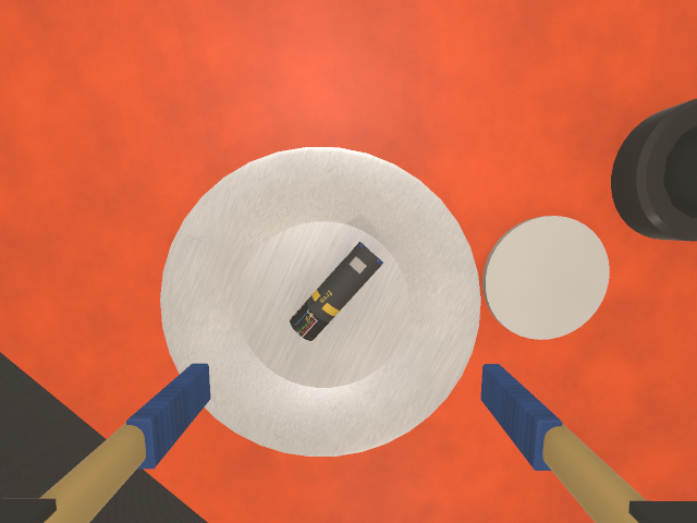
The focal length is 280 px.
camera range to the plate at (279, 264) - 19 cm.
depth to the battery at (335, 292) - 18 cm.
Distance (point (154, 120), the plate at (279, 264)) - 12 cm.
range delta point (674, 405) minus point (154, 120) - 4 cm.
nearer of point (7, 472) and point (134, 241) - Point (134, 241).
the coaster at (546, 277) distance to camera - 20 cm.
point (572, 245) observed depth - 20 cm.
